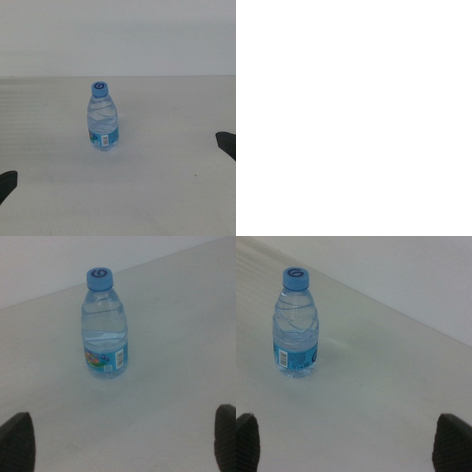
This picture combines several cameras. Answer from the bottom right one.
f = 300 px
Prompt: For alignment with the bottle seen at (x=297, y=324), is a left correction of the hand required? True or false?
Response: true

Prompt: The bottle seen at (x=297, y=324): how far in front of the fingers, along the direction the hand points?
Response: That'd be 27 cm.

